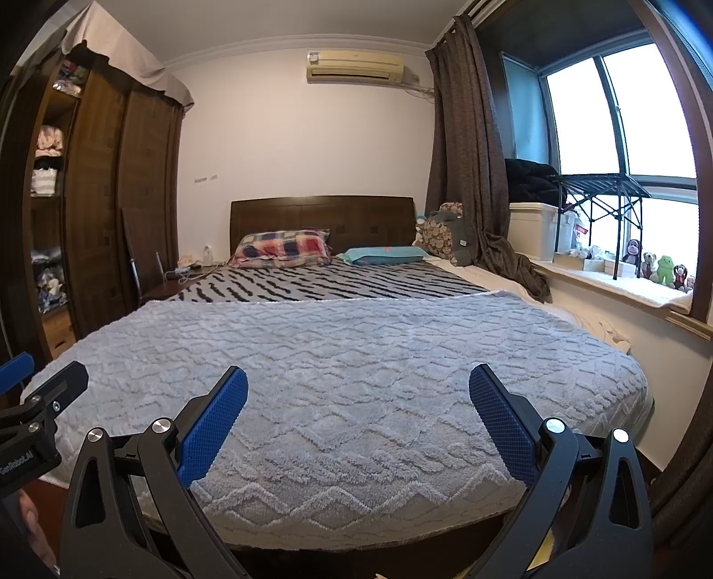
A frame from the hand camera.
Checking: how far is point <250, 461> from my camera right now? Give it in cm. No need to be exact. about 28 cm
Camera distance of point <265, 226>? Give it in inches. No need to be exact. about 78 in
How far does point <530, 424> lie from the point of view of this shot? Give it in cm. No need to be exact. about 7 cm
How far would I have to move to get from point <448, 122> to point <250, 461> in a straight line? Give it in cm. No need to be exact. about 228 cm
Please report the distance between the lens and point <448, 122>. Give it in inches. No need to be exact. about 69 in
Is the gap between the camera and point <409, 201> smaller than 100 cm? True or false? false
